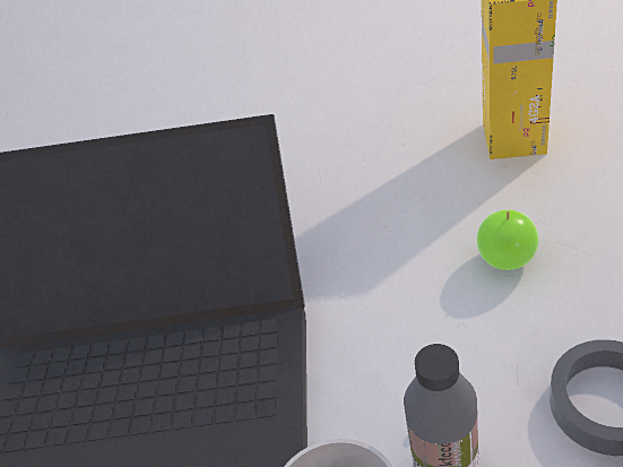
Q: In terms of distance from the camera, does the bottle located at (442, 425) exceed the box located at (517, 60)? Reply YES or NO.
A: NO
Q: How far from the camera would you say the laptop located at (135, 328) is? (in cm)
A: about 74.3 cm
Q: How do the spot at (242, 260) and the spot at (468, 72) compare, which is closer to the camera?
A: the spot at (242, 260)
